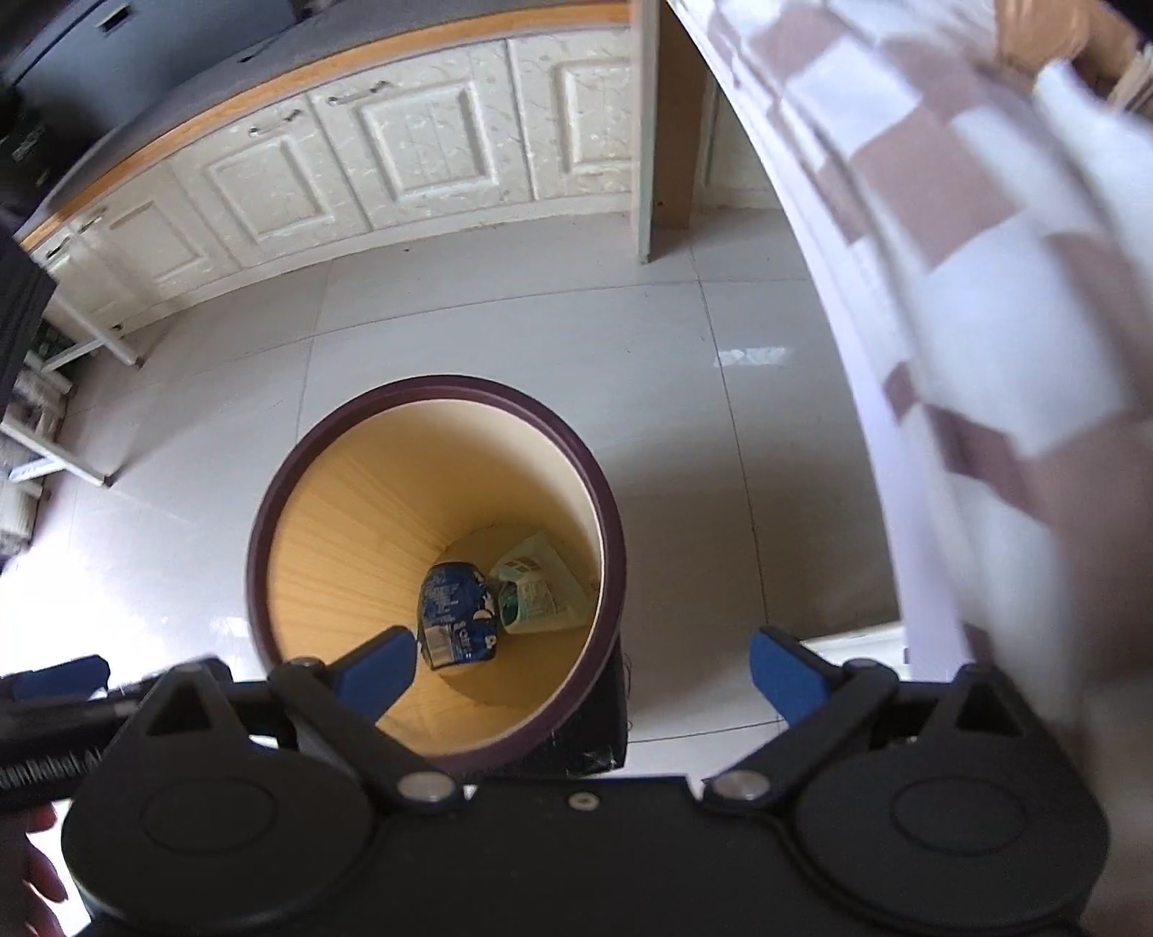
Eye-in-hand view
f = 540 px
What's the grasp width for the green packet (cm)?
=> 8.2
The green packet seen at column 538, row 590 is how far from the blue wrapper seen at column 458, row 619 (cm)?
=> 8.3
